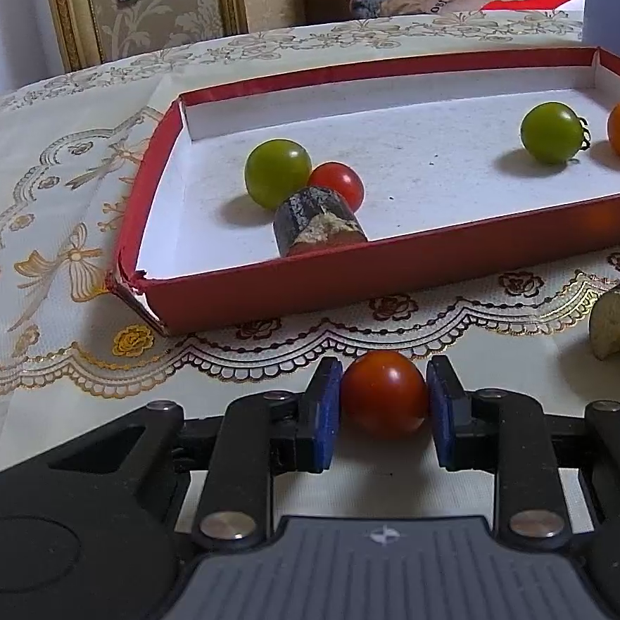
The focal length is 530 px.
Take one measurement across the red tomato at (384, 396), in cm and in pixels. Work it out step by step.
Actual size ≈ 2.5 cm
Endpoints: (384, 350), (384, 438)
Size in pixels = 438 − 350 = 88 px
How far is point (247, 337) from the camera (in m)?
0.194
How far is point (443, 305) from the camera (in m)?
0.205
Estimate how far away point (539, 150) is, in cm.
28.0
